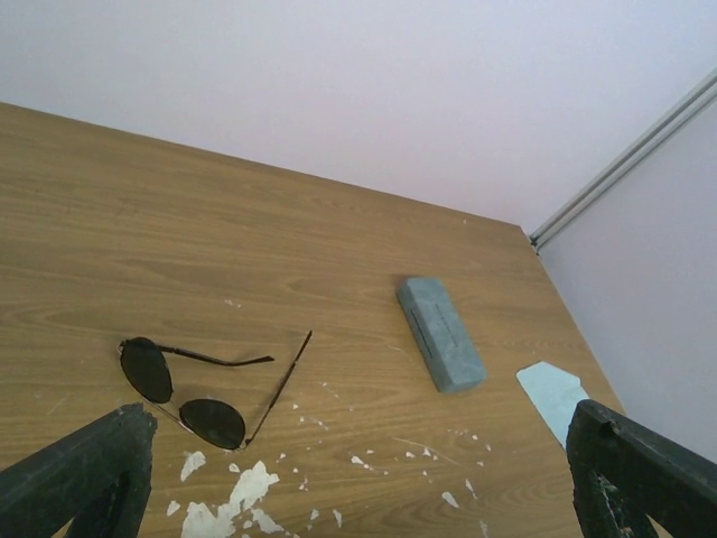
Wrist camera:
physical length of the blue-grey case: 16.5 centimetres
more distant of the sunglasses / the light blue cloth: the light blue cloth
